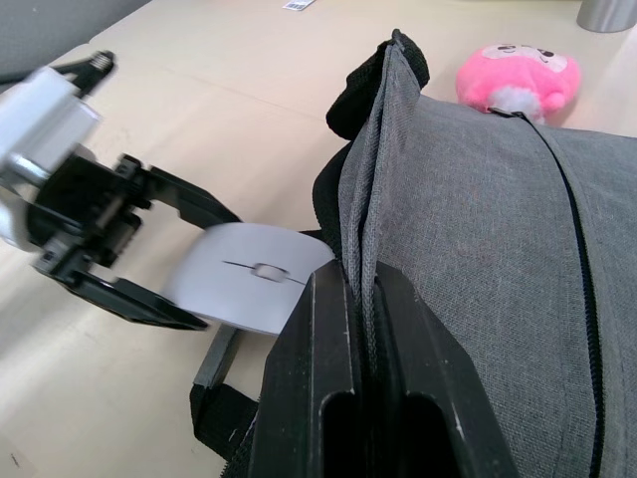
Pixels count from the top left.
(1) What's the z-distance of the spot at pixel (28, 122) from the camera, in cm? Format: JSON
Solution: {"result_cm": 14.0}
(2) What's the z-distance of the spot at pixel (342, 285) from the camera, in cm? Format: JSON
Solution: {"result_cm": 7.9}
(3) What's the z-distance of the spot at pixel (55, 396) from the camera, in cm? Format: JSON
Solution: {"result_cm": 24.8}
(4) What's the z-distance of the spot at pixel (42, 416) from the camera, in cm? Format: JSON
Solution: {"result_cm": 24.2}
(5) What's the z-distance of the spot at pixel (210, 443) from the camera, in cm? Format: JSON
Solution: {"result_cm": 21.3}
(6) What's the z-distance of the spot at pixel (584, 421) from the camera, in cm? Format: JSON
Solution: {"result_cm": 9.6}
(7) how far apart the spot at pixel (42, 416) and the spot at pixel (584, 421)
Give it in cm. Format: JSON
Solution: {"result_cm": 28.9}
